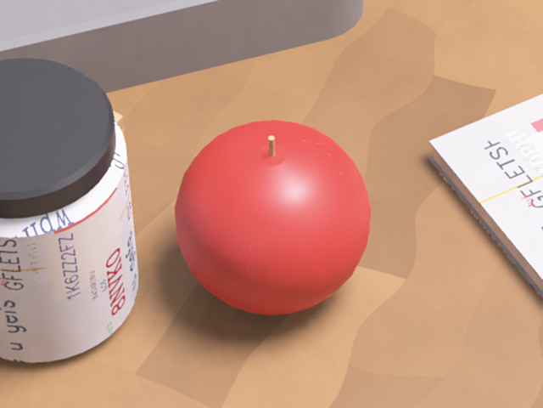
the spot at pixel (49, 295) camera depth (centimeters) = 77.2
the spot at pixel (530, 109) camera depth (centimeters) = 88.8
the spot at pixel (310, 179) camera depth (centimeters) = 77.9
the spot at pixel (529, 280) camera depth (centimeters) = 83.6
the spot at pixel (360, 348) camera depth (centimeters) = 81.4
the spot at pixel (104, 147) camera depth (centimeters) = 74.8
depth reading for the spot at pixel (332, 127) (centimeters) = 89.9
